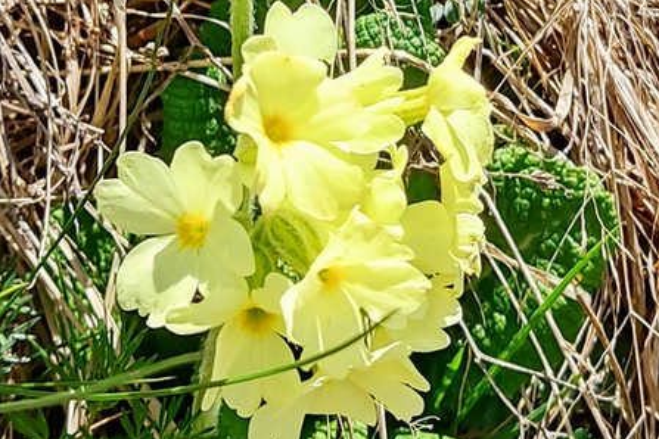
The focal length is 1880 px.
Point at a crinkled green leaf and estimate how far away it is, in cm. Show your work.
Position in the image: (506, 298)
Edge pixels: (465, 430), (574, 165)
Apparent size = sqrt((574 - 465)^2 + (430 - 165)^2) = 287 px
Physical size ≈ 4.4 cm
Distance = focal length * physical size / apparent size = 1880 * 4.4 / 287 = 28.8 cm
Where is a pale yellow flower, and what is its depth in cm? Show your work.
Position in the image: (304, 131)
Edge pixels: (249, 41), (350, 208)
Apparent size = sqrt((350 - 249)^2 + (208 - 41)^2) = 195 px
Physical size ≈ 2.2 cm
Distance = focal length * physical size / apparent size = 1880 * 2.2 / 195 = 21.2 cm
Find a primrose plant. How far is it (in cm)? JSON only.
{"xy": [295, 111], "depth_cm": 21.4}
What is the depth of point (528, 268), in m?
0.287
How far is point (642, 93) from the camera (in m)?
0.306
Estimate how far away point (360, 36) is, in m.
0.291
